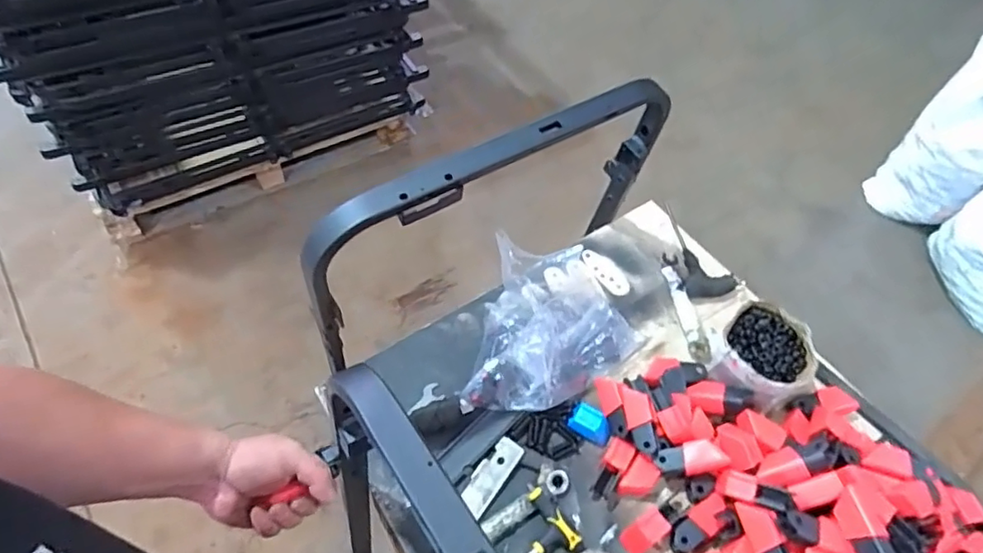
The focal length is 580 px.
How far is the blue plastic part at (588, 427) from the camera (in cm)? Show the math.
Opposite edges: (569, 416), (609, 437)
Physical size ≈ 5.8 cm
Size in the image = √((609 - 569)² + (437 - 416)²) = 45 px
Depth = focal length · physical size / size in the image = 580 · 5.8 / 45 = 74.8 cm
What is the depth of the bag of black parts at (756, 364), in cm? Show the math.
Opposite edges: (725, 326), (814, 388)
Physical size ≈ 14.3 cm
Size in the image = √((814 - 725)² + (388 - 326)²) = 108 px
Depth = focal length · physical size / size in the image = 580 · 14.3 / 108 = 76.8 cm
